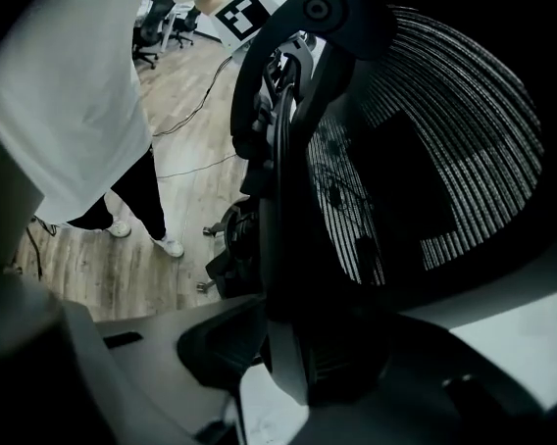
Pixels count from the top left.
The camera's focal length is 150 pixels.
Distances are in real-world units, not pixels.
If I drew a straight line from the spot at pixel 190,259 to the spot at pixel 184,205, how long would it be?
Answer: Approximately 368 millimetres
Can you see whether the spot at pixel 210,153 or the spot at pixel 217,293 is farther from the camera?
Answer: The spot at pixel 210,153
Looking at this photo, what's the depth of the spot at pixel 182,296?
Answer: Approximately 747 millimetres
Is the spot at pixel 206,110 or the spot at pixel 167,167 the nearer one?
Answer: The spot at pixel 167,167
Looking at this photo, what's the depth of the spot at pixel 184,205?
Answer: Approximately 922 millimetres
